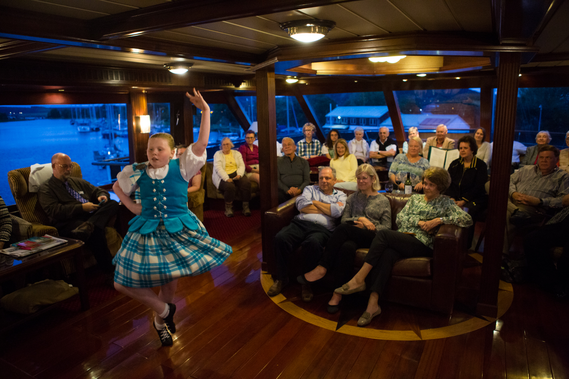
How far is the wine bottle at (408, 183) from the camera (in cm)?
431.2
